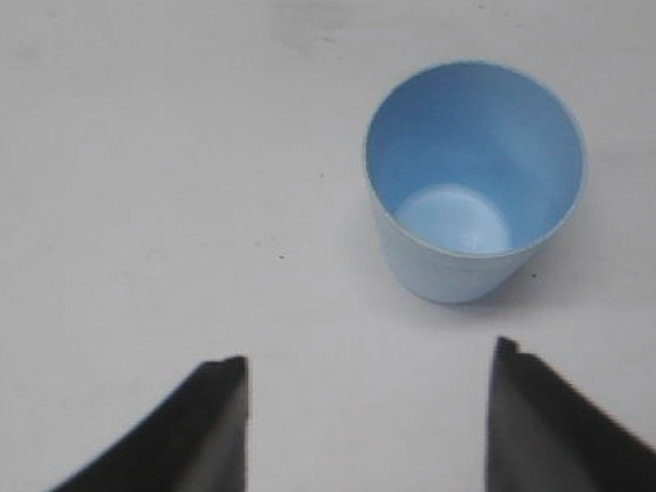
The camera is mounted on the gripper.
1. What distance separates the surface at column 310, row 433 from the camera (millimetres)?
~310 mm
2. distance from the surface at column 310, row 433 to the surface at column 78, row 134 (millimetres)?
~171 mm
3. Is the surface at column 626, row 2 or is the surface at column 460, row 107 the farther one from the camera?
the surface at column 626, row 2
4. how far away is the surface at column 550, row 258 from the camera in this shot
Give it in millimetres.
~336 mm
5. Please tell me the depth of the surface at column 137, row 68 as seen from the camera. Give it in millimetres.
~377 mm
